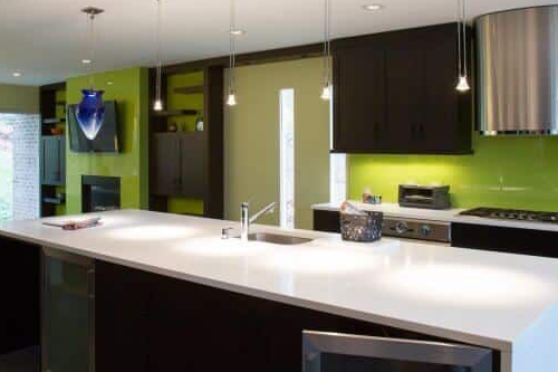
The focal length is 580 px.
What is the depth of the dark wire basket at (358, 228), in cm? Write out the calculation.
Opposite edges: (340, 226), (382, 226)
Real size ≈ 22.1 cm
Size in pixels = 382 - 340 = 42 px
Depth = focal length · real size / size in pixels = 580 · 22.1 / 42 = 305.2 cm
